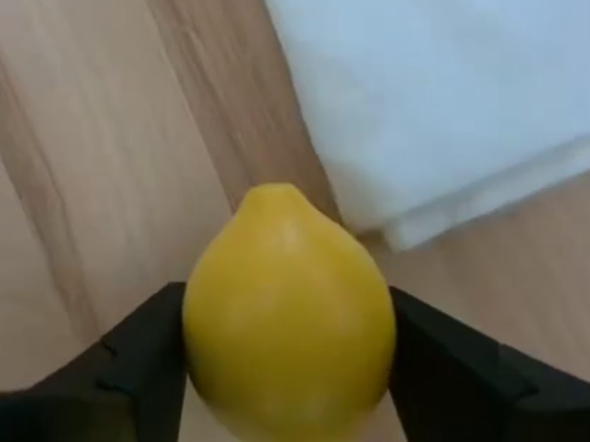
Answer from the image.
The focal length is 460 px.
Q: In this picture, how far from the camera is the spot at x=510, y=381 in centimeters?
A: around 6.6 centimetres
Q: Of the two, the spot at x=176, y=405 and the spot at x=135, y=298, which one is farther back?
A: the spot at x=135, y=298
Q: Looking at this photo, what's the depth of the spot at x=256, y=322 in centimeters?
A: around 7.9 centimetres
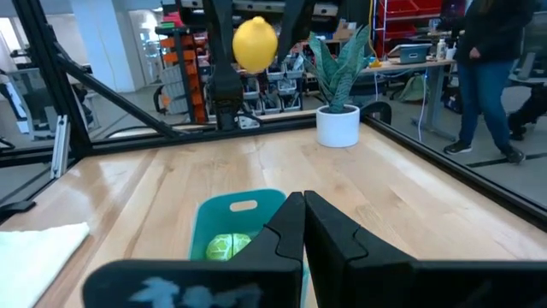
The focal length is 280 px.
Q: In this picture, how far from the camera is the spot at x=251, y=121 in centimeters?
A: around 69.5 centimetres
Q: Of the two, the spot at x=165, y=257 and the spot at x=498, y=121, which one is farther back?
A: the spot at x=498, y=121
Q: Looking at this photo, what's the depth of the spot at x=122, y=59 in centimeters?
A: around 396.7 centimetres
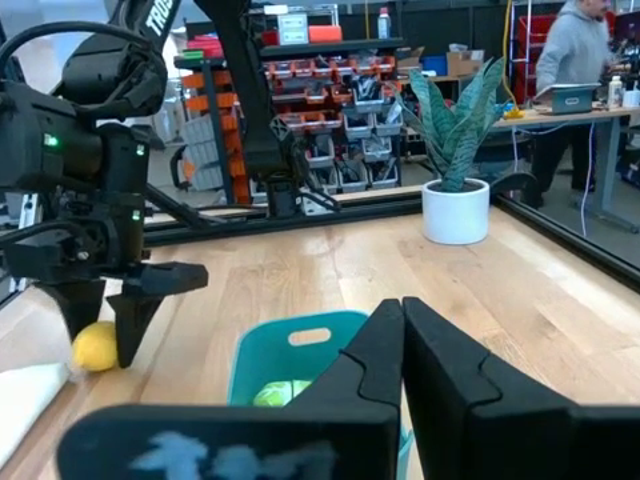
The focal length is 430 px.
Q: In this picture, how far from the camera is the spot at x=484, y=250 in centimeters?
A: around 53.6 centimetres
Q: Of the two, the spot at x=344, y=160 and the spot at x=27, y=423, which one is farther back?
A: the spot at x=344, y=160
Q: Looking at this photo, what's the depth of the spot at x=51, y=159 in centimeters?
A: around 31.3 centimetres
